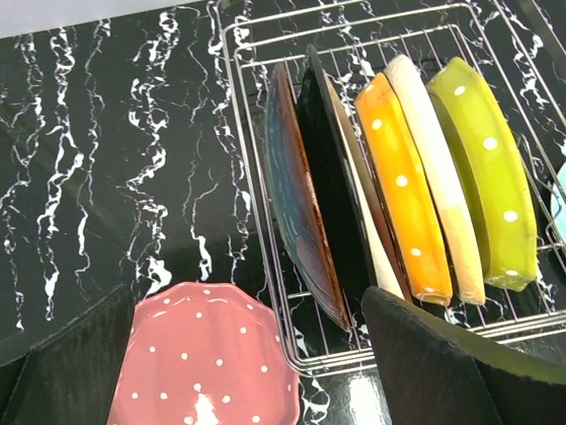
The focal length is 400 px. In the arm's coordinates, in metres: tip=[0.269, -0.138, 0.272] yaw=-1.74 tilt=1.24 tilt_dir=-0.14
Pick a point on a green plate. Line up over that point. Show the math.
Green plate: pixel (479, 136)
Spot straight below the gripper: (274, 361)
Error right in the picture ≈ 0.138 m
Error up in the picture ≈ 0.123 m
Picture right, in the arm's axes = (cos(yaw), sin(yaw)) = (cos(-1.74), sin(-1.74)) = (-0.168, -0.986)
Picture up, in the arm's axes = (-sin(yaw), cos(yaw)) = (0.986, -0.168)
Move = error right * picture right + error up * picture up = 0.138 * (-0.168, -0.986) + 0.123 * (0.986, -0.168) = (0.098, -0.157) m
Target = tip + move = (0.269, -0.138) + (0.098, -0.157) = (0.367, -0.295) m
Length of the move = sqrt(0.098^2 + (-0.157)^2) = 0.185 m
Lined up before the move (within 0.02 m)? 0.185 >= 0.02, so no
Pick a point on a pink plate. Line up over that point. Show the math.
Pink plate: pixel (205, 415)
Spot straight below the gripper: (274, 361)
Error right in the picture ≈ -0.067 m
Error up in the picture ≈ -0.050 m
Picture right, in the arm's axes = (cos(yaw), sin(yaw)) = (cos(-1.74), sin(-1.74)) = (-0.168, -0.986)
Picture up, in the arm's axes = (-sin(yaw), cos(yaw)) = (0.986, -0.168)
Move = error right * picture right + error up * picture up = -0.067 * (-0.168, -0.986) + (-0.050) * (0.986, -0.168) = (-0.038, 0.074) m
Target = tip + move = (0.269, -0.138) + (-0.038, 0.074) = (0.231, -0.064) m
Length of the move = sqrt((-0.038)^2 + 0.074^2) = 0.083 m
Lined up before the move (within 0.02 m)? 0.083 >= 0.02, so no
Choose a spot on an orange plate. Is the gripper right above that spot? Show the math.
Orange plate: pixel (395, 157)
Spot straight below the gripper: (274, 361)
Error right in the picture ≈ 0.084 m
Error up in the picture ≈ 0.109 m
Picture right, in the arm's axes = (cos(yaw), sin(yaw)) = (cos(-1.74), sin(-1.74)) = (-0.168, -0.986)
Picture up, in the arm's axes = (-sin(yaw), cos(yaw)) = (0.986, -0.168)
Move = error right * picture right + error up * picture up = 0.084 * (-0.168, -0.986) + 0.109 * (0.986, -0.168) = (0.093, -0.101) m
Target = tip + move = (0.269, -0.138) + (0.093, -0.101) = (0.362, -0.239) m
Length of the move = sqrt(0.093^2 + (-0.101)^2) = 0.137 m
Lined up (within 0.02 m)? 0.137 >= 0.02, so no
